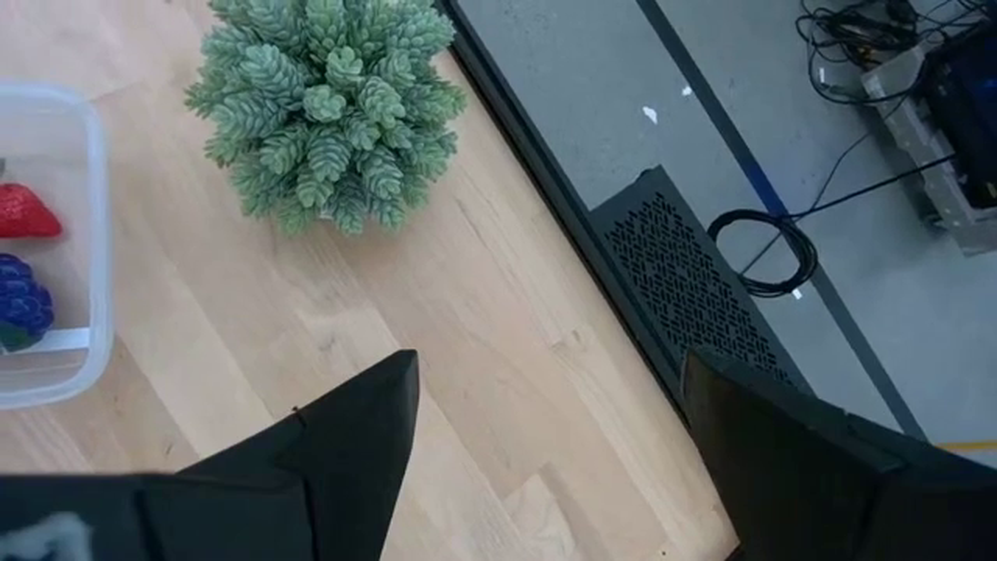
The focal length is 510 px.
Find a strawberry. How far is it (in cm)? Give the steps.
Position in the image: (28, 220)
Edges: (31, 192), (31, 236)
Apparent span = 236 − 192 = 44 px
True span ≈ 2.5 cm
Depth = focal length × true span / apparent span = 510 × 2.5 / 44 = 29.0 cm
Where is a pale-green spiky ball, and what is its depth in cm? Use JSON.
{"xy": [323, 94], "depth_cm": 23.9}
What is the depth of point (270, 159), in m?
0.247
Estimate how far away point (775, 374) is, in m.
0.793
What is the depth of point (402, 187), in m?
0.293
